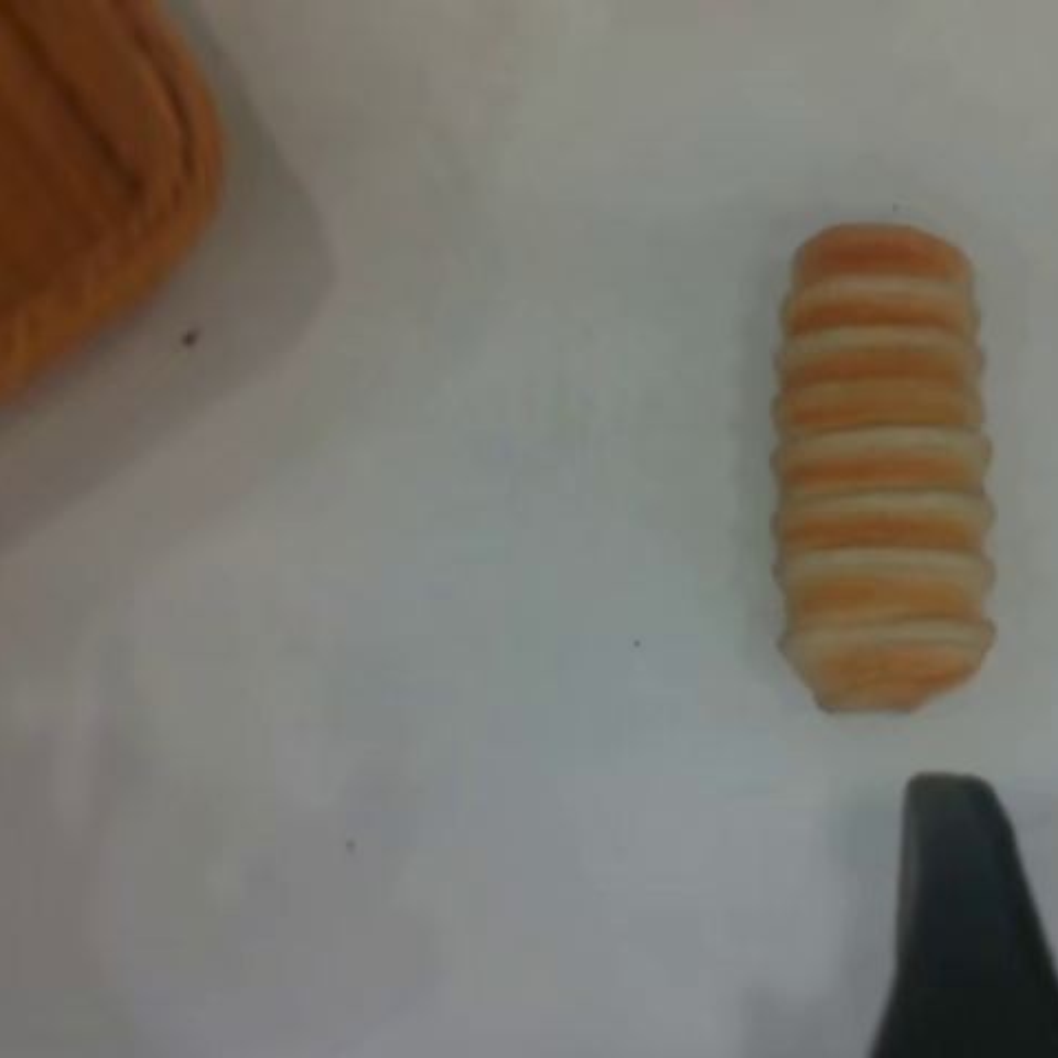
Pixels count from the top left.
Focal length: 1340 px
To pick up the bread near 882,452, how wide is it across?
6.0 centimetres
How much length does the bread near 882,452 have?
14.1 centimetres
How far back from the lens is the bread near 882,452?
37.5 centimetres
